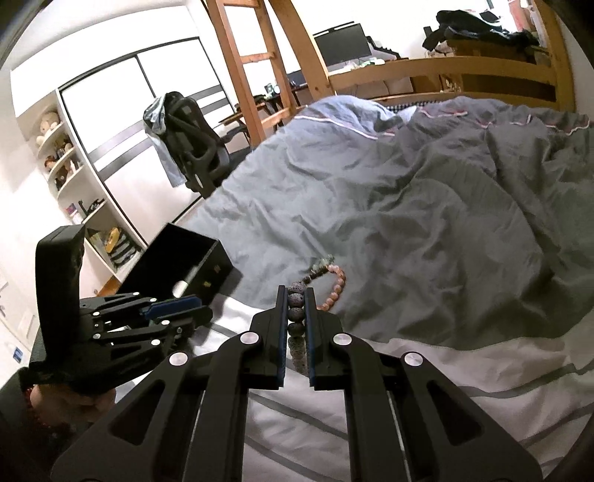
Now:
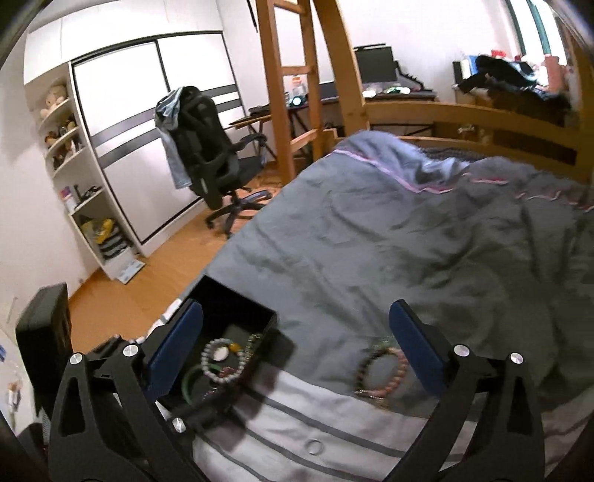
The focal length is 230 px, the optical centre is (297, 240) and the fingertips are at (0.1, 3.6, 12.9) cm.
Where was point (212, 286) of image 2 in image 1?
[172, 230]
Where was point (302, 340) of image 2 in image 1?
[248, 269]
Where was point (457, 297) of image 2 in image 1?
[405, 213]
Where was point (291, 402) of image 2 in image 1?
[233, 325]
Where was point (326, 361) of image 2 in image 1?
[267, 285]
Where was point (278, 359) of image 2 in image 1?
[227, 289]
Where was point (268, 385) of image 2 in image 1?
[217, 312]
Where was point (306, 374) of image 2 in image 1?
[249, 298]
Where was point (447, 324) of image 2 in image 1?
[394, 238]
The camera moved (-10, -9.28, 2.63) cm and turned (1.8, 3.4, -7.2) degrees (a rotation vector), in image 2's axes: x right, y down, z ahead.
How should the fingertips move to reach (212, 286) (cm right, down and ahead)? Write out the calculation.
In image 1: (172, 230)
Lens distortion: too large to triangulate
Depth by eye ≈ 29.3 cm
Right of the camera ≈ -11.5 cm
Down from the camera ≈ 6.3 cm
Offset = (right, down, depth) - fingertips = (-11.5, 6.3, 29.3) - (0.1, 3.6, 12.9) = (-11.6, 2.7, 16.4) cm
Is that point where the fingertips would close? no
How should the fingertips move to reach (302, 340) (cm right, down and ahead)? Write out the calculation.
In image 1: (248, 269)
Lens distortion: small
Without the rotation = (248, 269) rotated by (-1.8, -3.4, 7.2) degrees = (230, 269)
Disparity in x = 230 - 302 = -72 px
Pixels from centre = 230 - 297 = -67 px
Depth = (focal length · move right - pixels from centre · move ahead) / disparity = (230 · (-10) - (-67) · 2.63) / (-72) = (-2300 - (-176.21)) / (-72) = -2123.79 / (-72) = 29.5 cm
Right of the camera ≈ 0.7 cm
Down from the camera ≈ 13.7 cm
Offset = (right, down, depth) - fingertips = (0.7, 13.7, 29.5) - (0.1, 3.6, 12.9) = (0.6, 10.1, 16.6) cm
Is that point where the fingertips would close? no
